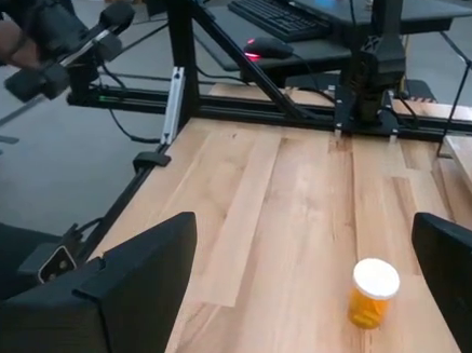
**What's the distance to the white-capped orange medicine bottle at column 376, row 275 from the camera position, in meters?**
The depth is 0.350 m.

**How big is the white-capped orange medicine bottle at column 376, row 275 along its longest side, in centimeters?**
7.5 cm end to end.

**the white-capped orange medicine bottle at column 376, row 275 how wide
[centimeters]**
3.9 cm or so.

